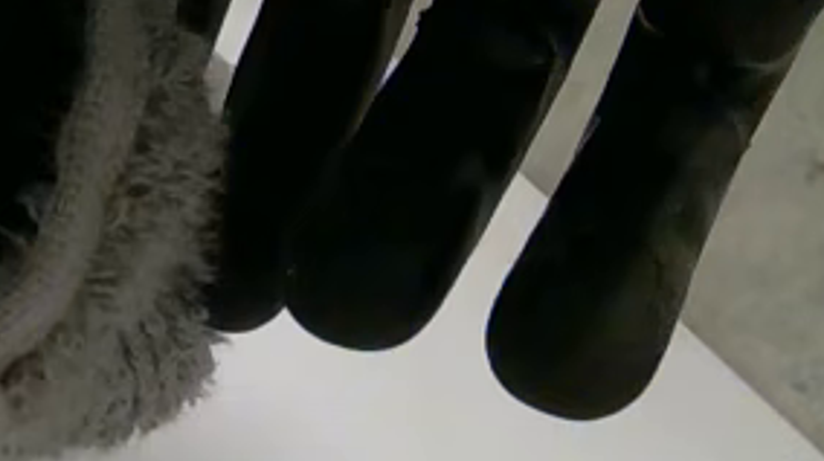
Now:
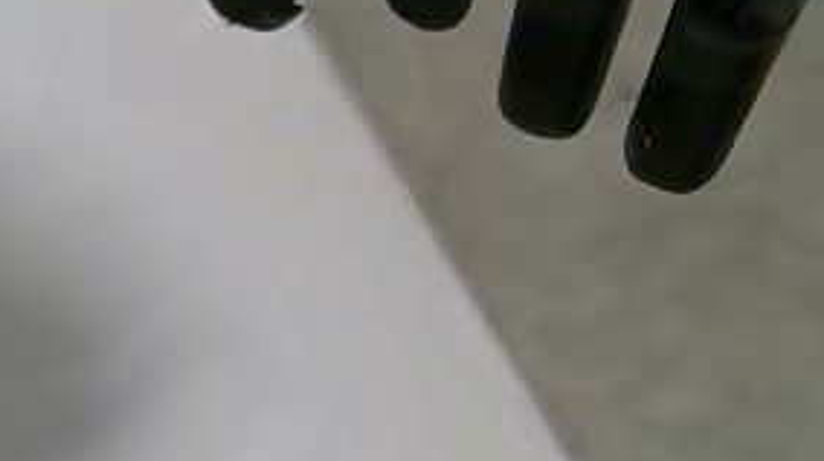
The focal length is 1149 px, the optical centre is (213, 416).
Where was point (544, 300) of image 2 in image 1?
[774, 357]
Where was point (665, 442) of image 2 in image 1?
out of view
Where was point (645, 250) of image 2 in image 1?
out of view
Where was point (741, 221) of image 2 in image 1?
out of view
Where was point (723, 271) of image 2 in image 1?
out of view
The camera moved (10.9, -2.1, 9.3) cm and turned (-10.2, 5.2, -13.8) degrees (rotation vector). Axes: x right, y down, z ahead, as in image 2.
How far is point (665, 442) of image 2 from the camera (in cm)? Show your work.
In image 1: out of view, so can't triangulate
Estimated depth ≈ 57.9 cm
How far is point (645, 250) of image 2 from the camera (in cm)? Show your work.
In image 1: out of view, so can't triangulate
Estimated depth ≈ 54.7 cm
